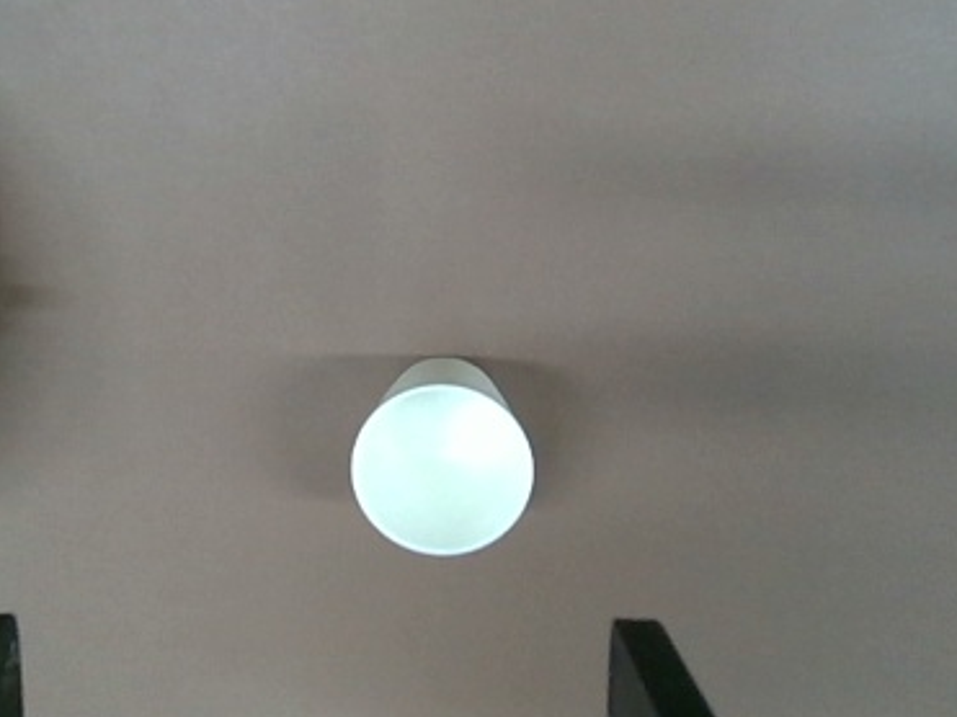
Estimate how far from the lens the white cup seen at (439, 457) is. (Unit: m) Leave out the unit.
0.43
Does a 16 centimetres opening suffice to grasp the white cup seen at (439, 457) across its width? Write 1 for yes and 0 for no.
1
